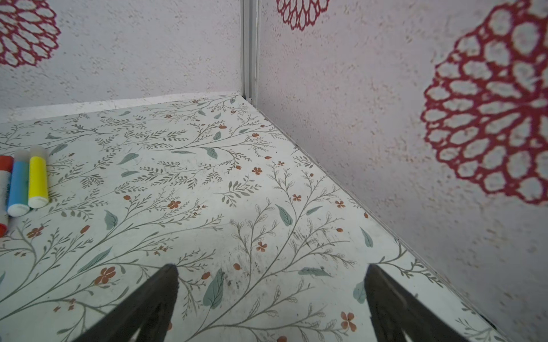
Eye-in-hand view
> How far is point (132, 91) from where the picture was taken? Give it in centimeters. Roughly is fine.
47
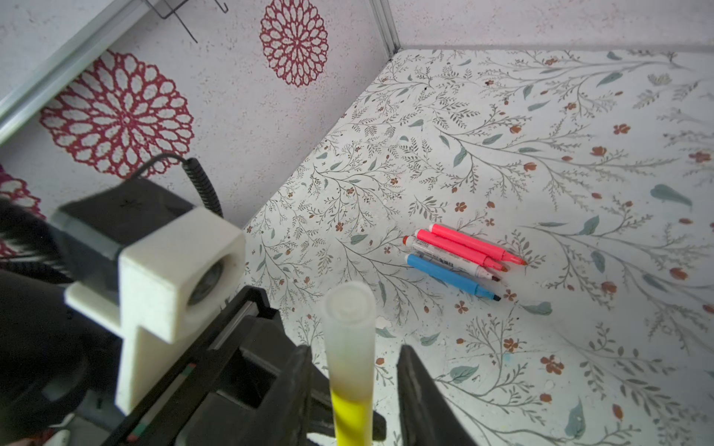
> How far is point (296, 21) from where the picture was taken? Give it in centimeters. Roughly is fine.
56
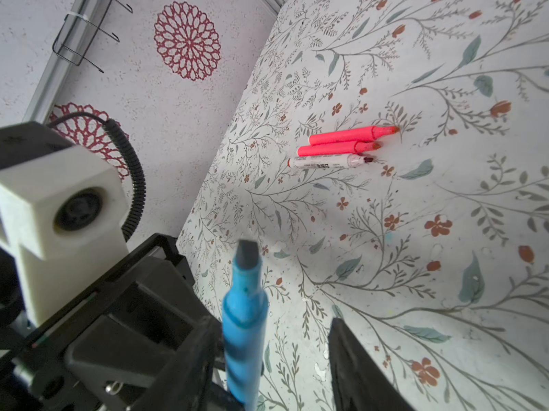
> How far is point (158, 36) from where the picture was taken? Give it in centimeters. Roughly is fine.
56
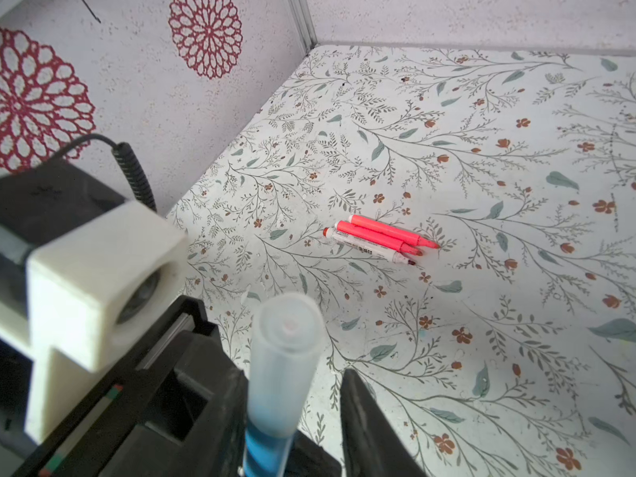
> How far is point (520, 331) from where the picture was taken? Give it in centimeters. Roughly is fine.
29
